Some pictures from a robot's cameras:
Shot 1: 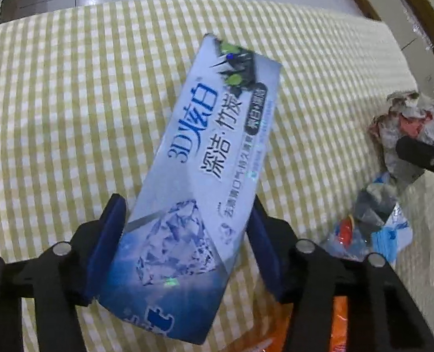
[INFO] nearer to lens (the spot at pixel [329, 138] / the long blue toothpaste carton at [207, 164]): the long blue toothpaste carton at [207, 164]
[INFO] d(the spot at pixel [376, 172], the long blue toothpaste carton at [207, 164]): 16.7 cm
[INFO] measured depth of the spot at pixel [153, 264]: 9.8 cm
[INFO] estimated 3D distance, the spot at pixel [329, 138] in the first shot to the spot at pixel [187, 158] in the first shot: 12.6 cm
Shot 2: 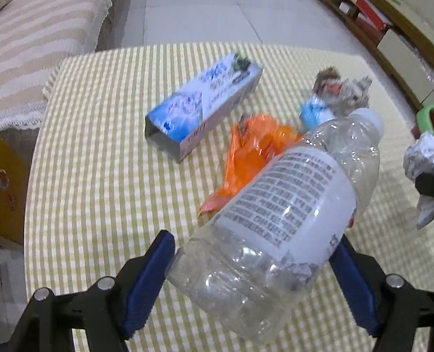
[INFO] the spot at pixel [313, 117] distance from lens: 22.1 cm
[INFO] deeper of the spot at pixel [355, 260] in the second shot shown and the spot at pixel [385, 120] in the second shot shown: the spot at pixel [385, 120] in the second shot shown
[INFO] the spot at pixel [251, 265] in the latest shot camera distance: 8.0 cm
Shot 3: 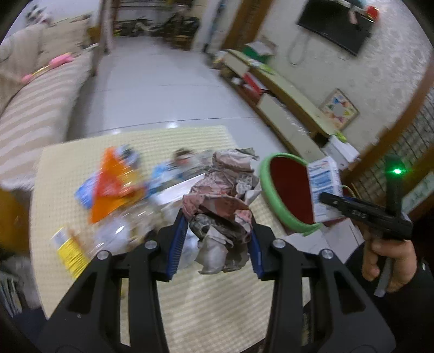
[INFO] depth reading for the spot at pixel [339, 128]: 114.3 cm
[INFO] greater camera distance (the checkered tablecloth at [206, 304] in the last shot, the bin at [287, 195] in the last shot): the bin
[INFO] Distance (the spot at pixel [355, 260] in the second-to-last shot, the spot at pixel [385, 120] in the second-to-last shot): 32.4 cm
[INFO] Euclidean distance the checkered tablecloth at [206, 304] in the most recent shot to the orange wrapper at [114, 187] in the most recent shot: 23.2 cm
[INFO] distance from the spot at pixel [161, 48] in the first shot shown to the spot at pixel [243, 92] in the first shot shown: 7.3 cm
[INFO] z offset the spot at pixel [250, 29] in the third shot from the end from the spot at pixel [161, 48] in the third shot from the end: 2.5 cm
